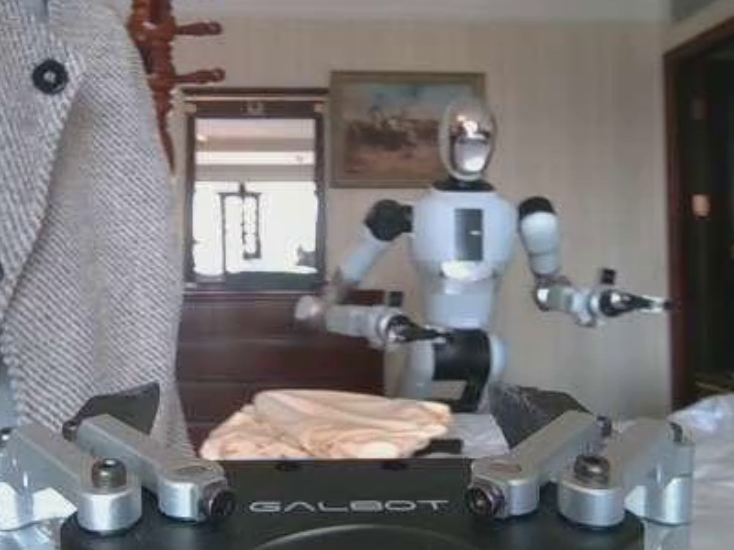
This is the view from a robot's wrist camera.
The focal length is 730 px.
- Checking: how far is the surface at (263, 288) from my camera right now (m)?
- 3.30 metres
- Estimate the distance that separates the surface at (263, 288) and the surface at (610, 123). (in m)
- 2.06 metres
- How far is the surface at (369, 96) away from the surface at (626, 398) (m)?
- 2.06 metres
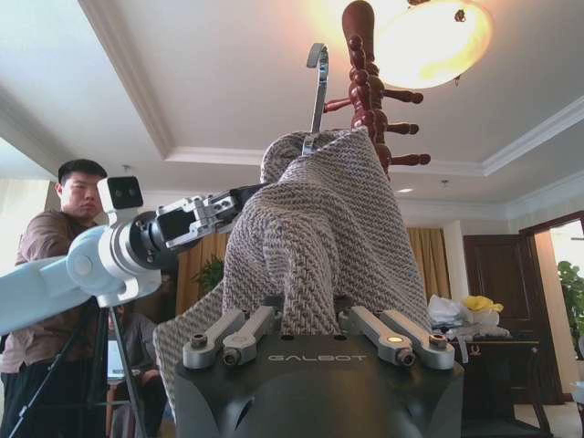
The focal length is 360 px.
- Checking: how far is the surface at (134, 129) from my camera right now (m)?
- 3.05 metres
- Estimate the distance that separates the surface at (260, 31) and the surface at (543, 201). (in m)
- 4.13 metres
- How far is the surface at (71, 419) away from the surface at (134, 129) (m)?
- 2.31 metres
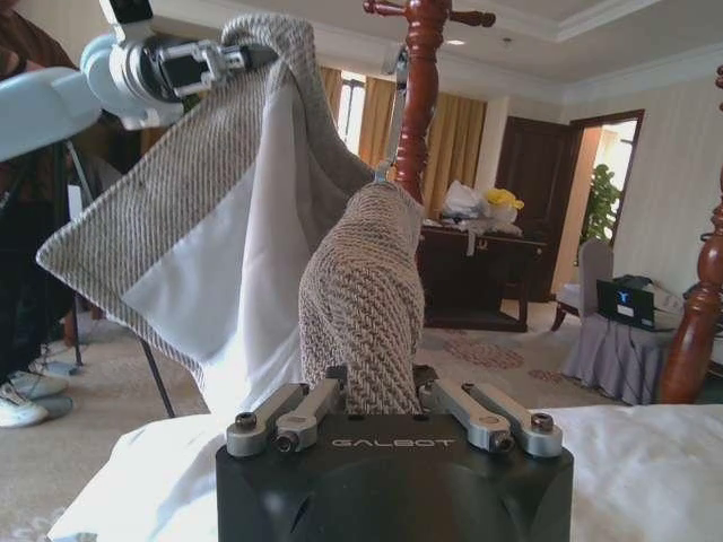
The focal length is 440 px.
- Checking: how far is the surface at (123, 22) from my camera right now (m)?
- 0.45 metres
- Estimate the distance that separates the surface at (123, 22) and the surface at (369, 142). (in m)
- 5.02 metres
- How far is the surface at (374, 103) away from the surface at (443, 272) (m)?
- 2.51 metres
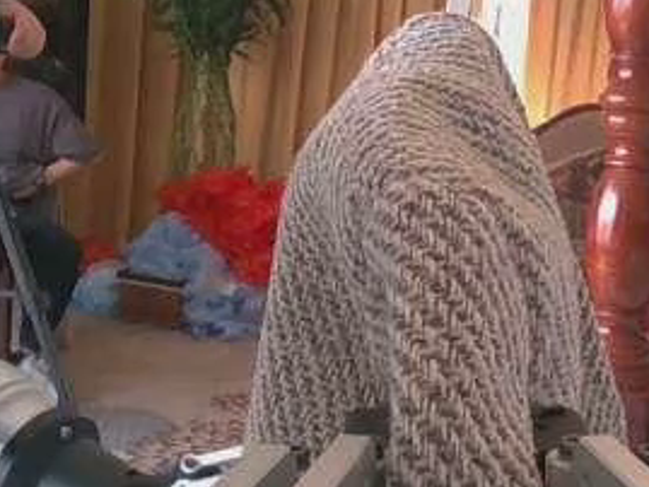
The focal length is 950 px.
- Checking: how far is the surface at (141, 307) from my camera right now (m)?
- 4.16 metres
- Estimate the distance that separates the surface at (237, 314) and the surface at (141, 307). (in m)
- 0.45 metres
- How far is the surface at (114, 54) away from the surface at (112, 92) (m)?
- 0.20 metres
